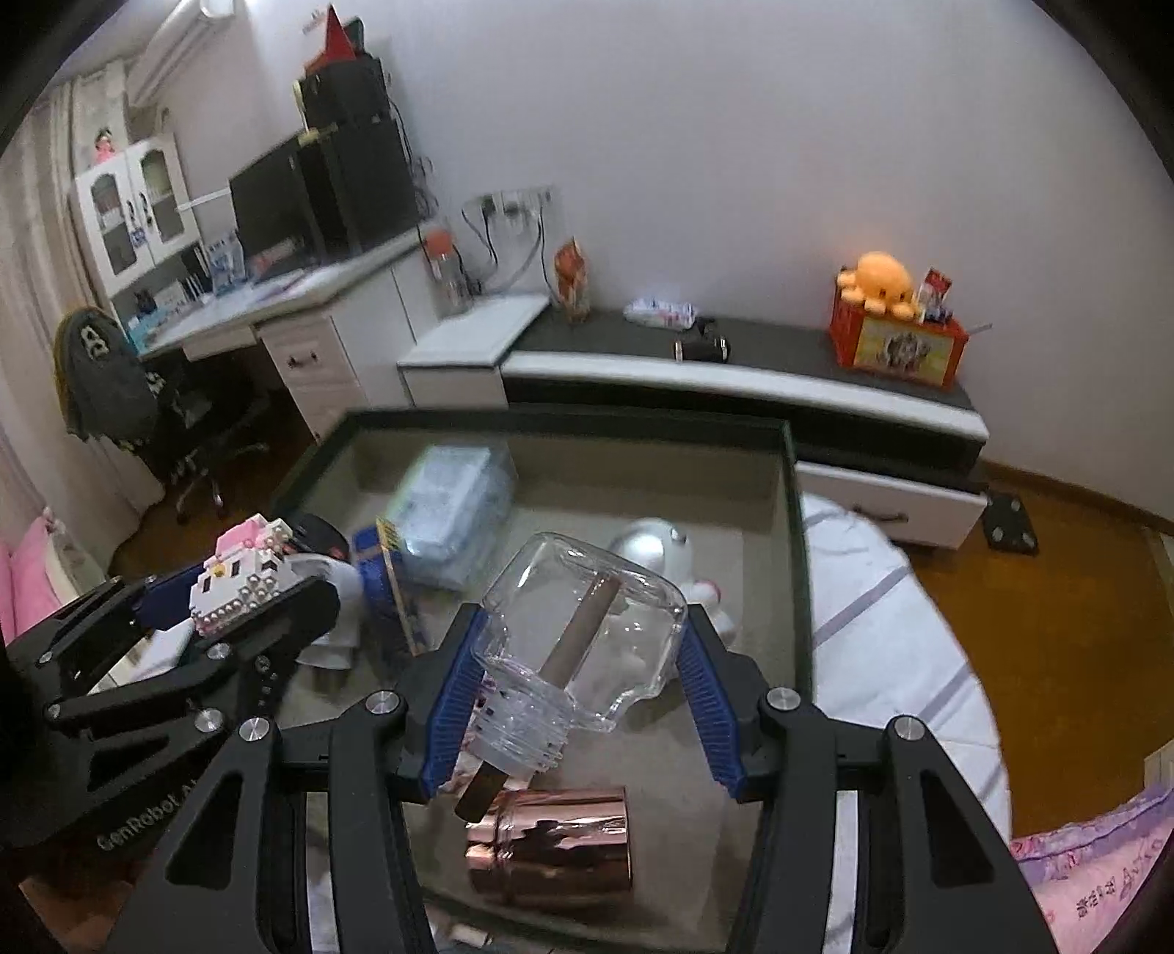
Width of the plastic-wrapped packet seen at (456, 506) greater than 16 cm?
No.

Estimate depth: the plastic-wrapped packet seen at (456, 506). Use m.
Approx. 0.230 m.

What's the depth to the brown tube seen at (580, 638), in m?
Approx. 0.111 m.

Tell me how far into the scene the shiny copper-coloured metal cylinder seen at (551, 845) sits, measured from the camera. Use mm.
Approx. 108 mm.

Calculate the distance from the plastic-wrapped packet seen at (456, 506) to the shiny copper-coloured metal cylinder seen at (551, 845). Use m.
Approx. 0.168 m.

